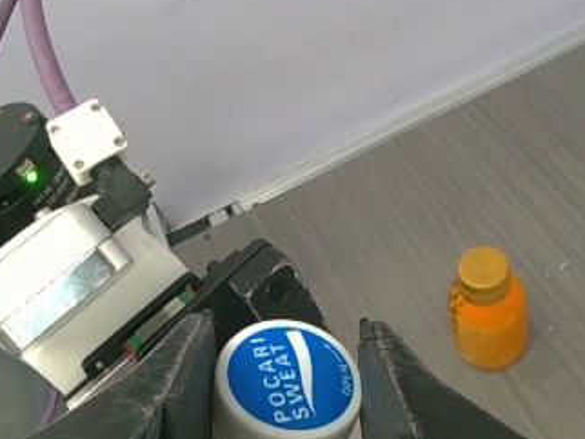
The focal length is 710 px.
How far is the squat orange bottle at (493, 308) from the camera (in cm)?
55.1
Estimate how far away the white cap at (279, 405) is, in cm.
12.7
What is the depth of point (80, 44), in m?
0.669
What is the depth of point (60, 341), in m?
0.227
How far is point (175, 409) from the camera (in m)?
0.096
